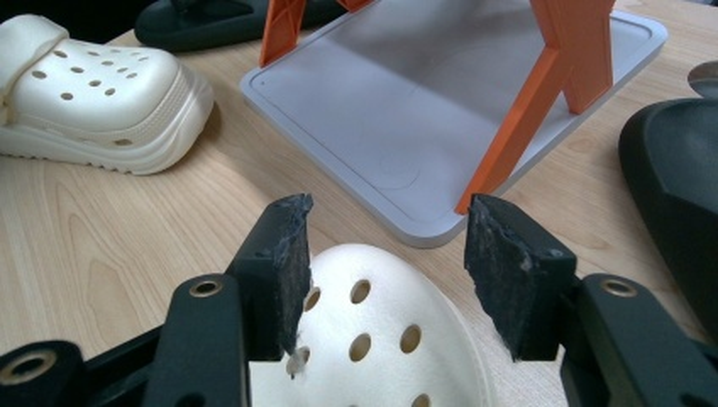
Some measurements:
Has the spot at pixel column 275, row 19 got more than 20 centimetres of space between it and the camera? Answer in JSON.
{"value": true}
